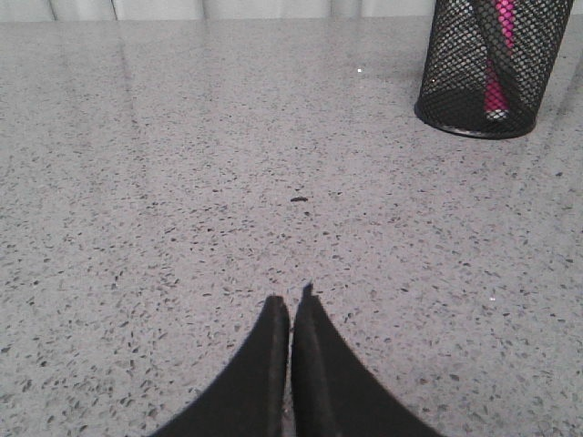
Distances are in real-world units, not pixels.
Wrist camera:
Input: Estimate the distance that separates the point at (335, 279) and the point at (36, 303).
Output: 120 mm
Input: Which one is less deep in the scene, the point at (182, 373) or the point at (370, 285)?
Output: The point at (182, 373)
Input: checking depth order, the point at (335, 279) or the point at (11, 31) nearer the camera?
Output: The point at (335, 279)
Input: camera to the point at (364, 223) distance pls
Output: 220 mm
